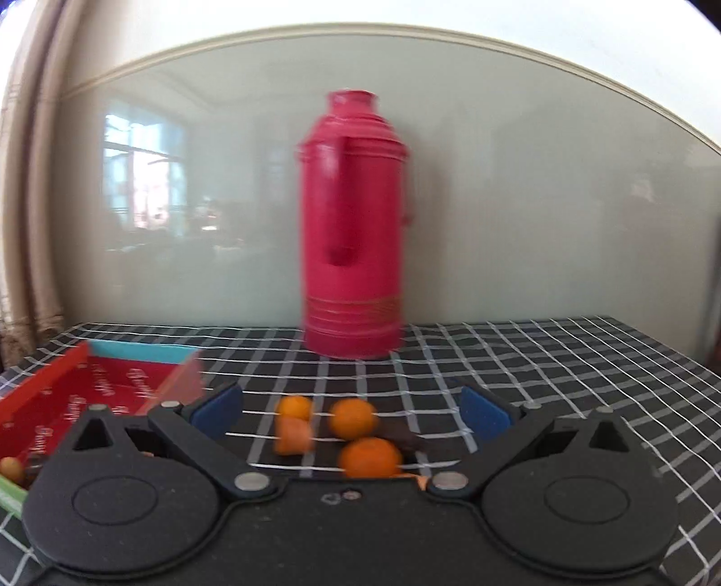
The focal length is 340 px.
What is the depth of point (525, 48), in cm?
44.4
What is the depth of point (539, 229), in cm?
53.9
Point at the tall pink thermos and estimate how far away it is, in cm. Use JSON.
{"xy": [354, 225], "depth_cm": 38.6}
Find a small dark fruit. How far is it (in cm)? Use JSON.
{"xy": [408, 440], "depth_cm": 23.6}
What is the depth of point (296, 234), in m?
0.54
